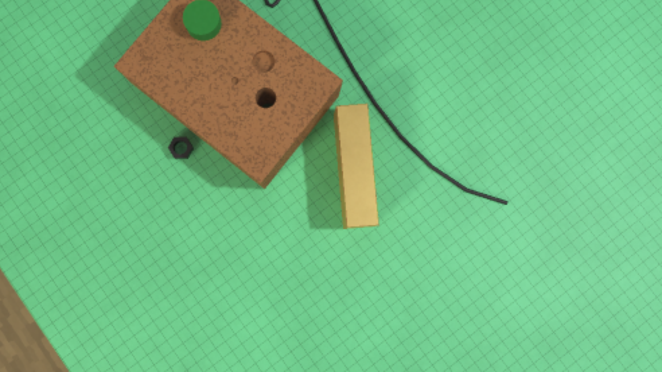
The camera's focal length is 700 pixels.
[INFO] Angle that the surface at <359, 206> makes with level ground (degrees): 0
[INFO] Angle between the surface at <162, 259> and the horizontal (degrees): 0
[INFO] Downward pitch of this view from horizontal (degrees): 85
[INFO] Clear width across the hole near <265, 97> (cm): 1.8
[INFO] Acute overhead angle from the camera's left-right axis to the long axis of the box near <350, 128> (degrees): 85
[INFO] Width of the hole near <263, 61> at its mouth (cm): 1.9
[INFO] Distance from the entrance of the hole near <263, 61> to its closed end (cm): 0.6
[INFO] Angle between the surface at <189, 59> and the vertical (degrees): 90
